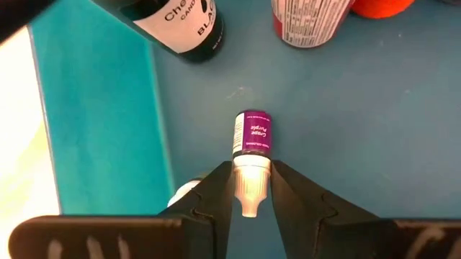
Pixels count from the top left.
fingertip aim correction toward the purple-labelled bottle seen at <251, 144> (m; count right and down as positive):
[-0.002, -0.015]
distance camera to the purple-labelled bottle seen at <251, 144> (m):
0.103
